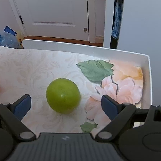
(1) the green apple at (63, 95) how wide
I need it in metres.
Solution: 0.053
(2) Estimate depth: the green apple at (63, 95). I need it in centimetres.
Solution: 18.2
